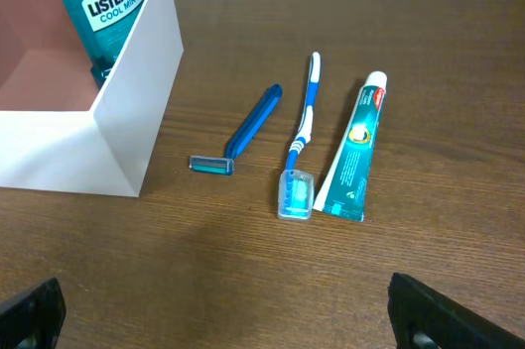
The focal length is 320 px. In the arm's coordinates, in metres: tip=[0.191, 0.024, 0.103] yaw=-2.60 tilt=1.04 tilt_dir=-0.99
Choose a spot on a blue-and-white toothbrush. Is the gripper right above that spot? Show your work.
Blue-and-white toothbrush: at (296, 188)
Going straight down, the gripper lands at: (231, 347)
Offset right in the image ~ 0.049 m
Offset up in the image ~ 0.101 m
Image right, in the arm's axes = (cos(yaw), sin(yaw)) = (cos(-2.60), sin(-2.60)) = (-0.857, -0.516)
Image up, in the arm's axes = (-sin(yaw), cos(yaw)) = (0.516, -0.857)
Move = offset right * image right + offset up * image up = 0.049 * (-0.857, -0.516) + 0.101 * (0.516, -0.857) = (0.010, -0.112) m
New position = tip + move = (0.191, 0.024) + (0.010, -0.112) = (0.201, -0.088) m
Distance to move = sqrt(0.010**2 + (-0.112)**2) = 0.112 m
Lined up (within 0.02 m)? 0.112 >= 0.02, so no
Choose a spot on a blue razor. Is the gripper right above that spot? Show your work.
Blue razor: at (203, 164)
Going straight down, the gripper lands at: (231, 347)
Offset right in the image ~ -0.020 m
Offset up in the image ~ 0.133 m
Image right, in the arm's axes = (cos(yaw), sin(yaw)) = (cos(-2.60), sin(-2.60)) = (-0.857, -0.516)
Image up, in the arm's axes = (-sin(yaw), cos(yaw)) = (0.516, -0.857)
Move = offset right * image right + offset up * image up = -0.020 * (-0.857, -0.516) + 0.133 * (0.516, -0.857) = (0.086, -0.104) m
New position = tip + move = (0.191, 0.024) + (0.086, -0.104) = (0.277, -0.080) m
Distance to move = sqrt(0.086**2 + (-0.104)**2) = 0.135 m
Lined up (within 0.02 m)? 0.135 >= 0.02, so no
